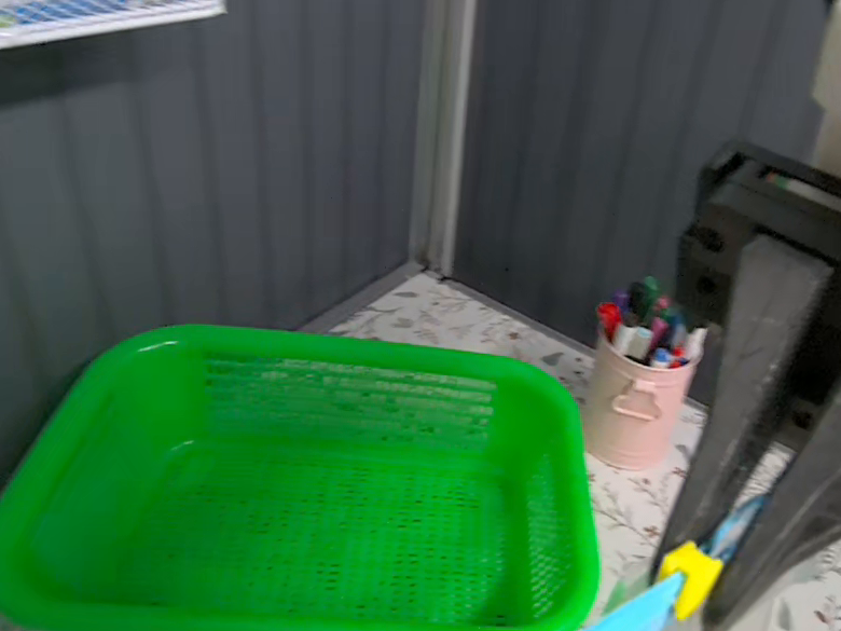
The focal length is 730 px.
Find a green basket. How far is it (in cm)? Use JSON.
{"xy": [275, 498], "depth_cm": 59.0}
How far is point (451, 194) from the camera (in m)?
0.899
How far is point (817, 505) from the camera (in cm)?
15.0
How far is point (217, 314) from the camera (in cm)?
67.7
